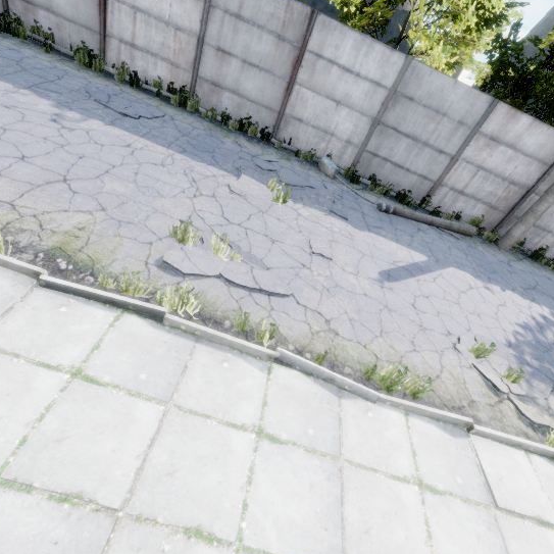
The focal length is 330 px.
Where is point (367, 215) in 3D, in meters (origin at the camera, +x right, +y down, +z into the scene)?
(2.64, -1.77, 9.54)

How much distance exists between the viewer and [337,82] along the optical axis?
10452 mm

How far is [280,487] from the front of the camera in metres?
3.17

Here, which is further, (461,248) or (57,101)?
(461,248)

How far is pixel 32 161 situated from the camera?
227 inches

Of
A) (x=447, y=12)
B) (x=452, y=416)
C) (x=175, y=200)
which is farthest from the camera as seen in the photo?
(x=447, y=12)

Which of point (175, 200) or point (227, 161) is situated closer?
point (175, 200)

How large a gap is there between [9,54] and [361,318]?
11452mm

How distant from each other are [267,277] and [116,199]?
118 inches

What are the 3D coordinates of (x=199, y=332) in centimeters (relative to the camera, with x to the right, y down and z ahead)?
(-99, 71, 415)

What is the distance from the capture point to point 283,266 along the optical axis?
6067 mm

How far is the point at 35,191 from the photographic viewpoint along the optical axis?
205 inches

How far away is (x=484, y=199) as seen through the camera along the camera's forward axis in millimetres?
11932

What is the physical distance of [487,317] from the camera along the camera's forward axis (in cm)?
743

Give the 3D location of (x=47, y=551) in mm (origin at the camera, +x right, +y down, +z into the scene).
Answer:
(-1657, 1984, 2305)

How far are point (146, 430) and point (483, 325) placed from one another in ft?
23.0

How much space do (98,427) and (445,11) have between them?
1771 cm

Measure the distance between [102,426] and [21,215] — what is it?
3.47 m

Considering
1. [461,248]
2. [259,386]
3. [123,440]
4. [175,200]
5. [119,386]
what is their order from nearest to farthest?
[123,440] → [119,386] → [259,386] → [175,200] → [461,248]

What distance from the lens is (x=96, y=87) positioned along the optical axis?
31.1 feet

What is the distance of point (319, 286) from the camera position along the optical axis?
6013 mm

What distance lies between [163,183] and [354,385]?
17.7 feet
